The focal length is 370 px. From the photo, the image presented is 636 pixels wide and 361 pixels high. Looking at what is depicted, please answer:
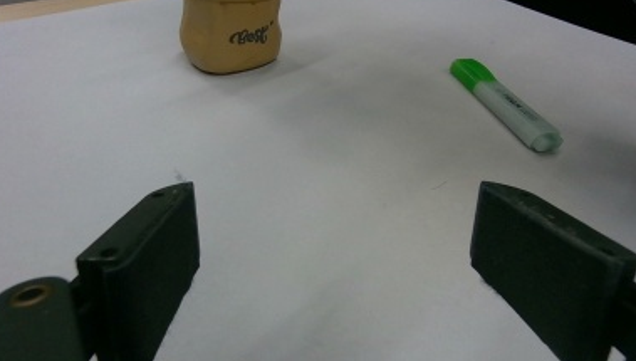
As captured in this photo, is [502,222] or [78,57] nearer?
[502,222]

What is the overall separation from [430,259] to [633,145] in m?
0.232

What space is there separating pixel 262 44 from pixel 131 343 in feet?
0.878

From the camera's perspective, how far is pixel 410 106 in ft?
0.984

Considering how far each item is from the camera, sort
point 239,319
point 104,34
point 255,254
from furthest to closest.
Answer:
1. point 104,34
2. point 255,254
3. point 239,319

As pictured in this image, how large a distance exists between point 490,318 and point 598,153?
19.4 centimetres

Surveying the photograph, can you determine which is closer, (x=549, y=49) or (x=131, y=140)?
(x=131, y=140)

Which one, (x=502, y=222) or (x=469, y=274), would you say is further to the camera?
(x=469, y=274)

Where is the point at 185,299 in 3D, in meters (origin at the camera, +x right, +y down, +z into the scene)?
(-0.060, 0.054, 0.164)

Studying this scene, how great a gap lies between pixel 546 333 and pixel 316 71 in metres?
0.280

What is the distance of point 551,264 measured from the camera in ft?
0.251

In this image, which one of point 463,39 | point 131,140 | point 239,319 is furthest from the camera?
point 463,39

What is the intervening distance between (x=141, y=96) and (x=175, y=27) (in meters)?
0.121

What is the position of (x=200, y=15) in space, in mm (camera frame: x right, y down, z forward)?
(-88, -123, 267)

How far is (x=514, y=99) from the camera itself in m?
0.296

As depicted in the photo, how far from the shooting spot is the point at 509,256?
88 millimetres

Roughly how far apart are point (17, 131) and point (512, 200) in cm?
27.6

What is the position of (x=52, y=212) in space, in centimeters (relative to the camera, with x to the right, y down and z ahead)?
(-13.9, 1.7, 18.6)

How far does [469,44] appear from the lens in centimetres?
40.6

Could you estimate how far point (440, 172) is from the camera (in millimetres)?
248

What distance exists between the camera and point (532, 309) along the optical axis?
0.270 feet

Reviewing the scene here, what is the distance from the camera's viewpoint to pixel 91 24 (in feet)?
1.098

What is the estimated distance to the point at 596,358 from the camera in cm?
7.1
